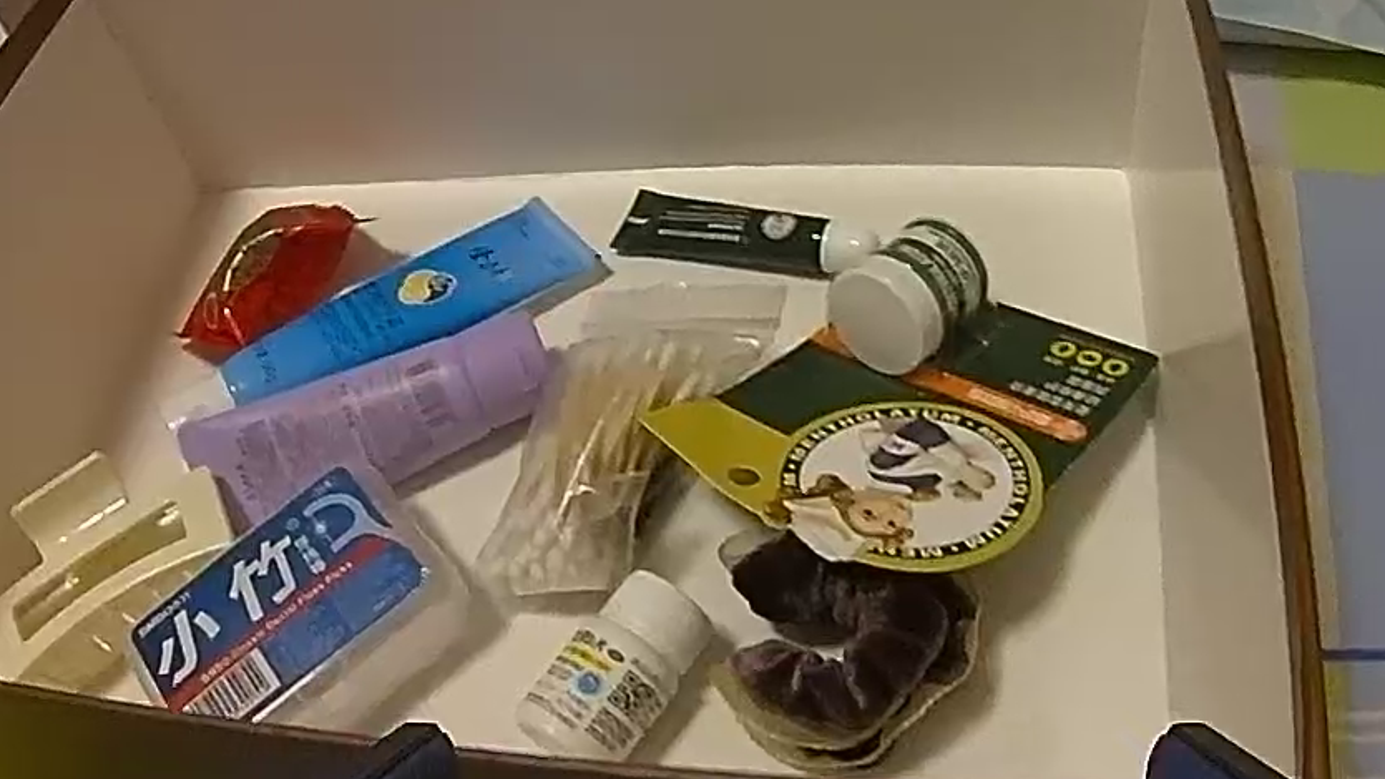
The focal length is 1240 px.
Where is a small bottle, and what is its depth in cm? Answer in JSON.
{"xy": [613, 675], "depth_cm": 27.6}
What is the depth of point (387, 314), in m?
0.356
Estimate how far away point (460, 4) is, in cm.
34.8
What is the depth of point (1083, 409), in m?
0.310
